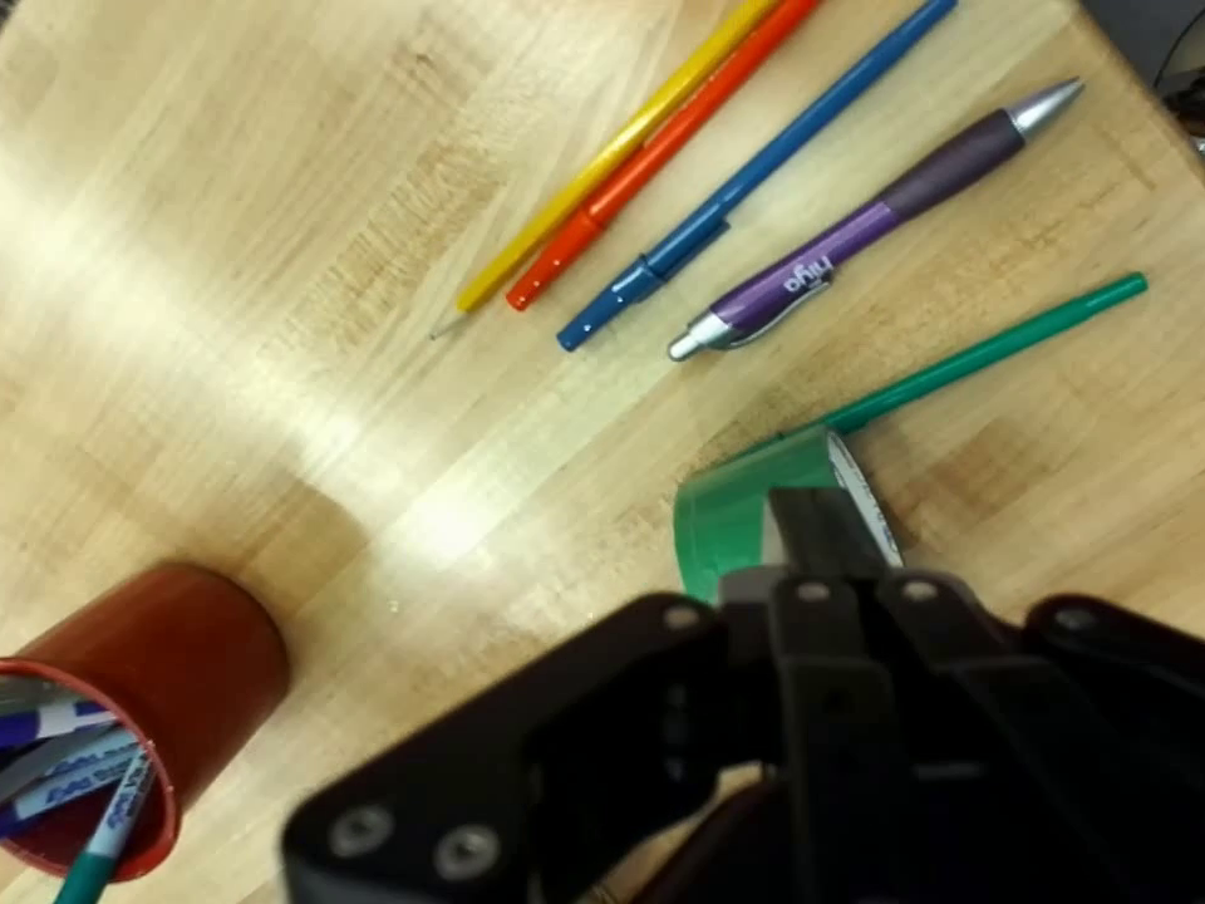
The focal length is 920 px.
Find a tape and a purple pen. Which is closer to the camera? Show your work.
Tape: at (806, 460), depth: about 25.7 cm
Purple pen: at (751, 309), depth: about 28.3 cm
Compare the depths: 25.7 < 28.3
Closer: tape
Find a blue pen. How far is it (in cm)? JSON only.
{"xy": [701, 227], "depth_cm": 28.1}
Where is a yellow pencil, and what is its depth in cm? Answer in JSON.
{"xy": [583, 186], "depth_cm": 28.4}
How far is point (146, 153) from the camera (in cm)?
31.3
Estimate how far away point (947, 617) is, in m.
0.121
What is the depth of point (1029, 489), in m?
0.299
